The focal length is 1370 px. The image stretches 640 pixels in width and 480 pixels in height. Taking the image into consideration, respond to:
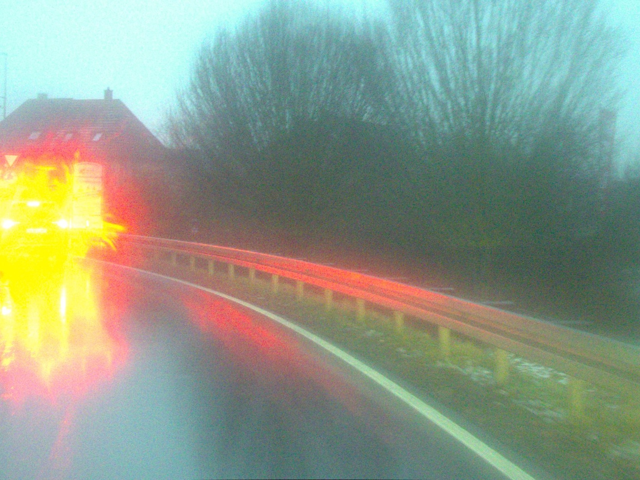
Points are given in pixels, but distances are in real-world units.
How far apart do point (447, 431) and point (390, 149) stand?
1408 centimetres

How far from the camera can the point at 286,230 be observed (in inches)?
1394

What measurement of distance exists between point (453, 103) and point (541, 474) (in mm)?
14727

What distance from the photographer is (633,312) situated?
37.2 m

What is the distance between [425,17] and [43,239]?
15504 mm

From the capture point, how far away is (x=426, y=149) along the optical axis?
76.4 ft

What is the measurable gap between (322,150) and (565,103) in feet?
38.1

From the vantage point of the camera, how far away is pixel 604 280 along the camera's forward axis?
37.2 m

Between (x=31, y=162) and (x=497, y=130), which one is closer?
(x=497, y=130)

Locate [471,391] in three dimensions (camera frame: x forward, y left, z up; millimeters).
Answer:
(11730, -1296, -1285)

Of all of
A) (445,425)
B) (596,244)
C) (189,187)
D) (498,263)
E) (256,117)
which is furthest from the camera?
(189,187)

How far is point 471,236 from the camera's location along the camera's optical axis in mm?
23871

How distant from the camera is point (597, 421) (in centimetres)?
1001

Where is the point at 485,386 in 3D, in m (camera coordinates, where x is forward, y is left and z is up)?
(12.44, -1.49, -1.32)

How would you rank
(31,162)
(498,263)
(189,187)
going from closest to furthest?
(498,263)
(189,187)
(31,162)

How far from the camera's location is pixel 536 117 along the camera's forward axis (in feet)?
74.8

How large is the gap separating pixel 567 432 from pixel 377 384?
10.3 ft

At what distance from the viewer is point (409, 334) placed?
15600mm

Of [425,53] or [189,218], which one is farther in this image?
[189,218]

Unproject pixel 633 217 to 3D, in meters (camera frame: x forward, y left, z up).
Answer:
(37.87, -8.62, 0.61)

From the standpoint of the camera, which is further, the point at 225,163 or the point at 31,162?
the point at 31,162

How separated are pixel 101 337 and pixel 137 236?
6115mm

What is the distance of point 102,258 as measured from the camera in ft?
139
